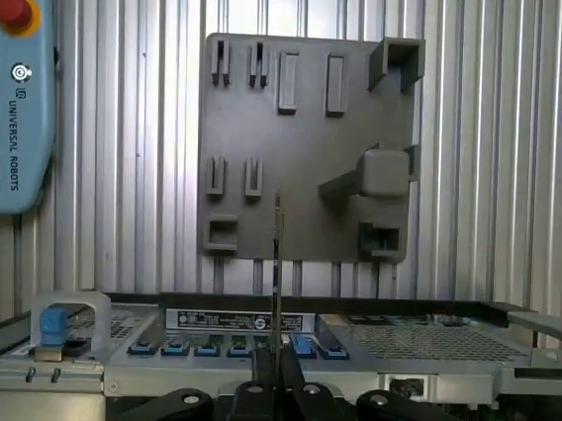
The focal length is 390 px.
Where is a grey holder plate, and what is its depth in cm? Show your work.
Position in the image: (292, 118)
Opposite edges: (306, 259), (313, 40)
Size in the image = √((313 − 306)² + (259 − 40)²) = 219 px
Physical size ≈ 21.5 cm
Depth = focal length × physical size / size in the image = 390 × 21.5 / 219 = 38.3 cm
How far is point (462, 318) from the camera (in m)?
0.369
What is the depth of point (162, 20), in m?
0.380
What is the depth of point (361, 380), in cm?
22.1
